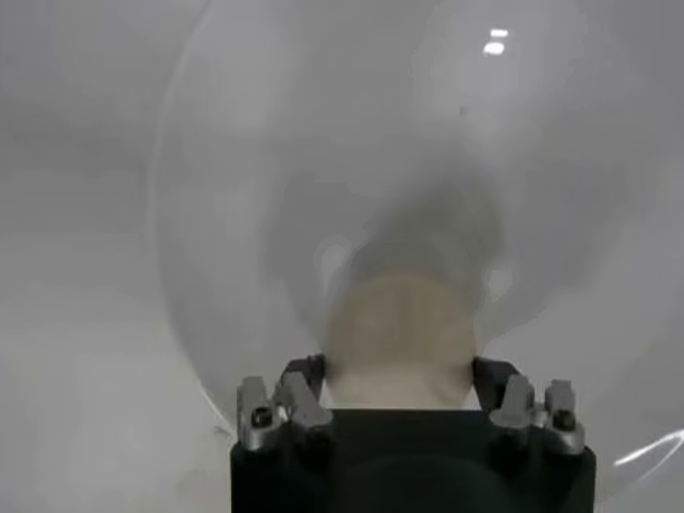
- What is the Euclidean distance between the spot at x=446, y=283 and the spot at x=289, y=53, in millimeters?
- 140 millimeters
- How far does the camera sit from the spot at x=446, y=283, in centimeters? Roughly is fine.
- 24 centimeters
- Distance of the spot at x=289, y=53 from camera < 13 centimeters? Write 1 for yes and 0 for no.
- 0
